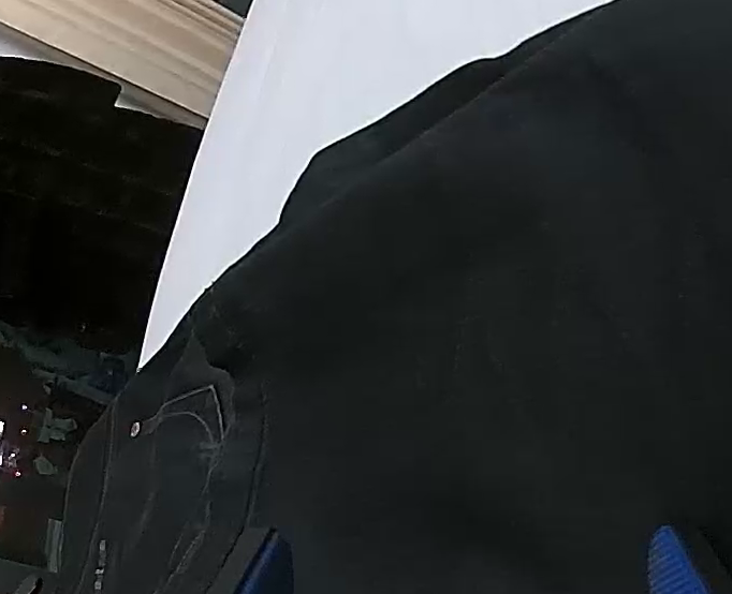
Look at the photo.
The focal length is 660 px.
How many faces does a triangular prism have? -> Five faces.
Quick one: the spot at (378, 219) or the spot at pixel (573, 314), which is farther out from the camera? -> The spot at (378, 219).
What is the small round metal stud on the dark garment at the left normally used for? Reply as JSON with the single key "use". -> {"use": "fastening or reinforcing clothing"}
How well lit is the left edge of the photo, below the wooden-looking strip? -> Mostly very dark.
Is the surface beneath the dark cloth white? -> Yes, it's white.
